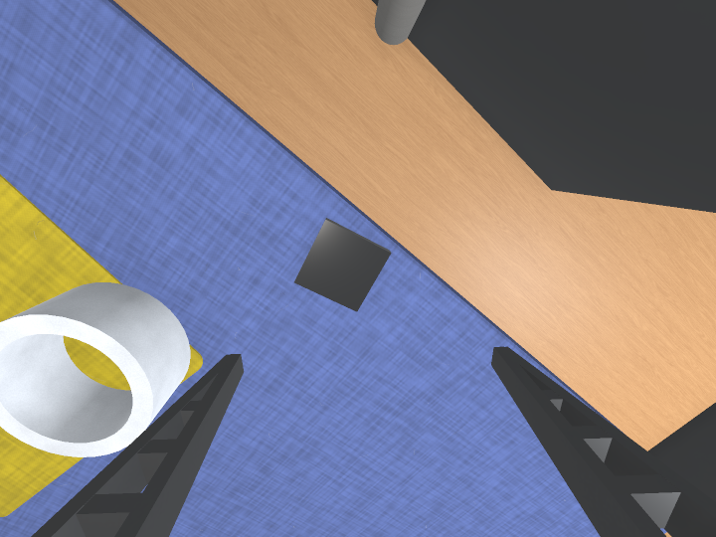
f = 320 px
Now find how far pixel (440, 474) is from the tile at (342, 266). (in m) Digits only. 0.215
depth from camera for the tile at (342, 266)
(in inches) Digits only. 8.3
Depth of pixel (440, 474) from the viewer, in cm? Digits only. 28.4
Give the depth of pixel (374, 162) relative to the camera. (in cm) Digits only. 84.4
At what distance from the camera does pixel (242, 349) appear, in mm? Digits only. 237
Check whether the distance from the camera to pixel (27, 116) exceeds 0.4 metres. no
